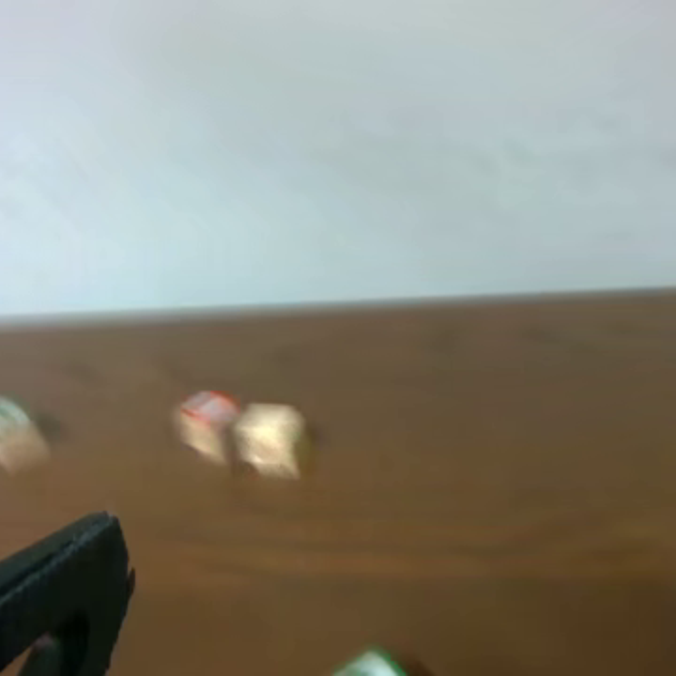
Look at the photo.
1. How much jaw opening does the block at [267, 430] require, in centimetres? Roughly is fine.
5
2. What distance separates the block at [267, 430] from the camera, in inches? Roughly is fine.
16
